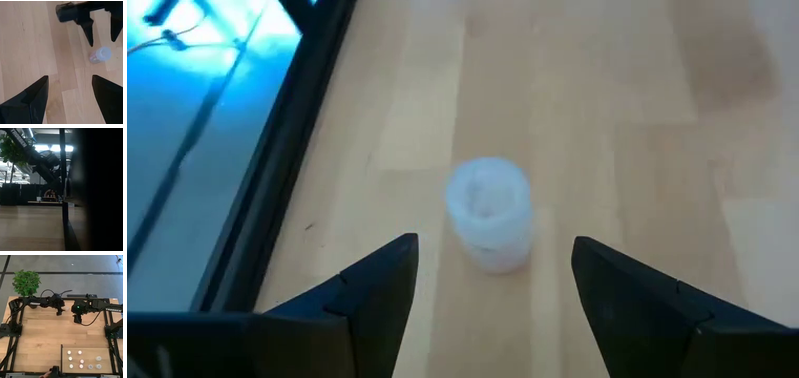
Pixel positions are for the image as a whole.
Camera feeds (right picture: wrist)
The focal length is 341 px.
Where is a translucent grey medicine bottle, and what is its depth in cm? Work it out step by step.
Position in the image: (488, 213)
Opposite edges: (450, 219), (531, 210)
Span in pixels = √((531 − 450)² + (219 − 210)²) = 81 px
Real span ≈ 3.1 cm
Depth = focal length × real span / span in pixels = 341 × 3.1 / 81 = 13.1 cm
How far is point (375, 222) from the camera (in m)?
0.195
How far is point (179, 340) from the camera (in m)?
0.035
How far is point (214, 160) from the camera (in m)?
0.235
